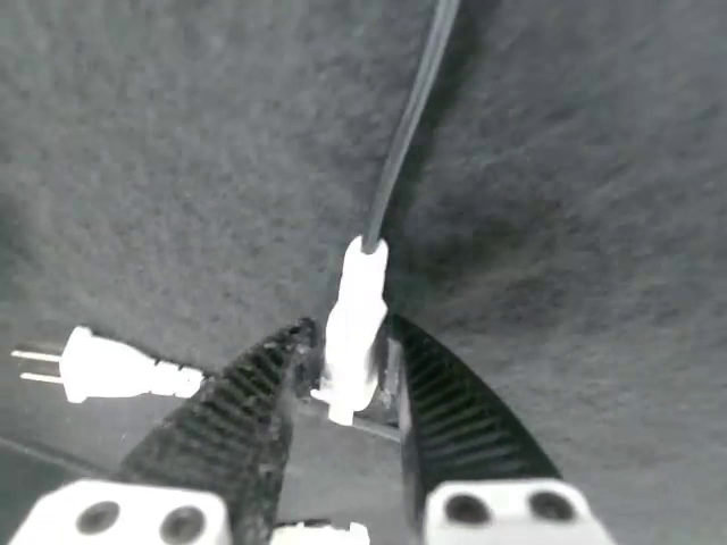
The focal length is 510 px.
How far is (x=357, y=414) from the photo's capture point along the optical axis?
0.170m

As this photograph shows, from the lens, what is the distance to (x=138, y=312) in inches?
5.52

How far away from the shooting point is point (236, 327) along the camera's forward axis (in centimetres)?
13.9

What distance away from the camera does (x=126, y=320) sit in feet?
0.473

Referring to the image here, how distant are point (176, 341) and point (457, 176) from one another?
96mm

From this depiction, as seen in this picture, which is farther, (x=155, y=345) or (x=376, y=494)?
(x=376, y=494)

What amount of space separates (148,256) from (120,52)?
0.166ft

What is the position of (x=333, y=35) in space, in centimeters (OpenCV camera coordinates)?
(-0.4, -3.4, 7.8)

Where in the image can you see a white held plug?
(354, 301)

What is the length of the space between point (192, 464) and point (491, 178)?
7.1cm

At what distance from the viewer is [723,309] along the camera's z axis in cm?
11.0

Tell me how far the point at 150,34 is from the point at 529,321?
0.097 m

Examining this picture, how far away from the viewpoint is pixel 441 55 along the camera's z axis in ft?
0.255

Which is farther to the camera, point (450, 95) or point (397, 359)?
point (397, 359)

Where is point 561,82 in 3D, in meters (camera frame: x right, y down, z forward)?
(0.031, -0.028, 0.079)

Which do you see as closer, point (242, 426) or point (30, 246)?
point (242, 426)

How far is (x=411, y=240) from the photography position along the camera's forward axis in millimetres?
107

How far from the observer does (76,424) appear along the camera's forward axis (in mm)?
214
